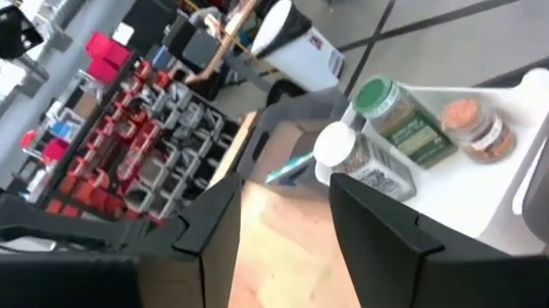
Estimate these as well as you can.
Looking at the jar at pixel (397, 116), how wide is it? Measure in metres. 0.044
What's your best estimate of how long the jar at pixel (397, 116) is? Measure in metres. 0.111
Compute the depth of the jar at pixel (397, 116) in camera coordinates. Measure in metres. 0.304
